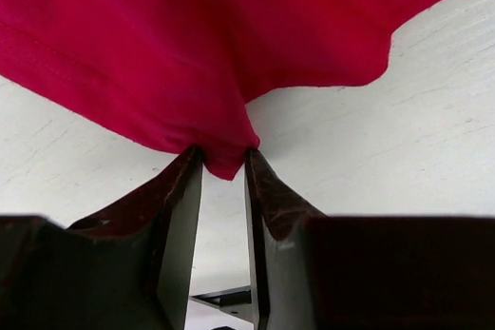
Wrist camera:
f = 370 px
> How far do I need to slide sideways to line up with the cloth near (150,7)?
1.5 cm to the left.
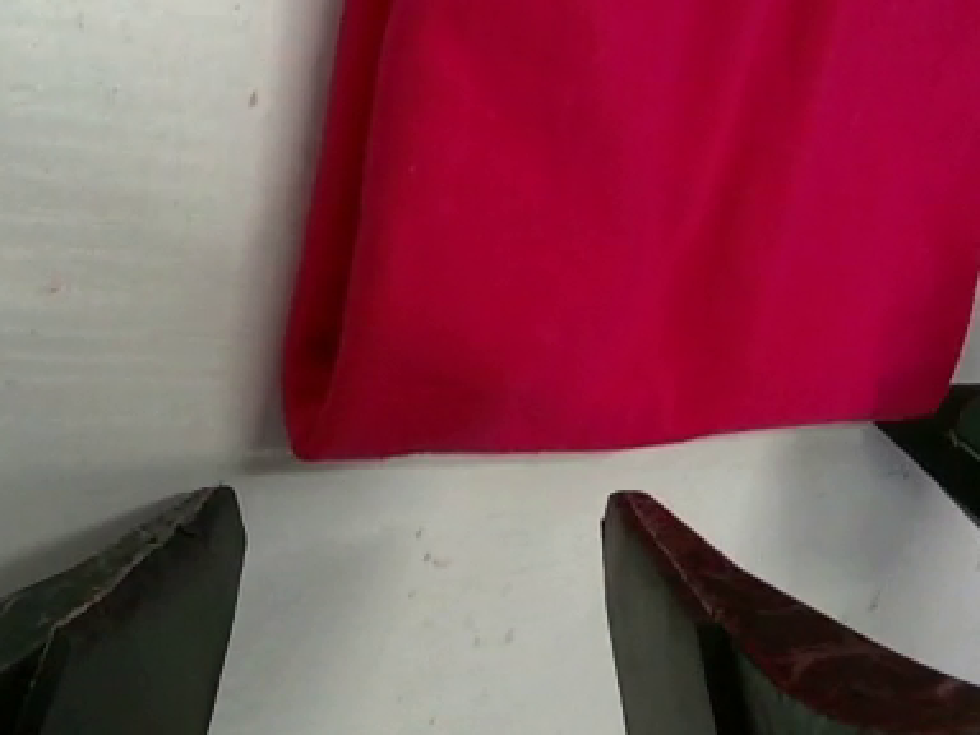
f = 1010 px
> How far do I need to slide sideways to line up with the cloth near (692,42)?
4.9 cm to the right.
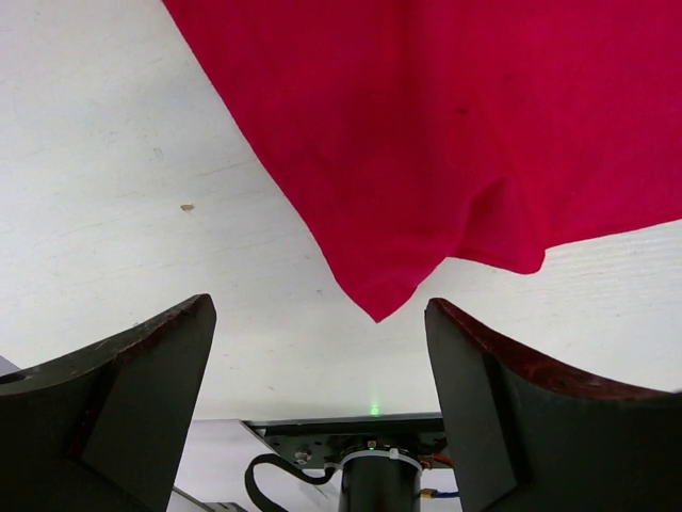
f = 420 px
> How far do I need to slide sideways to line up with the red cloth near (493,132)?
6.2 cm to the right.
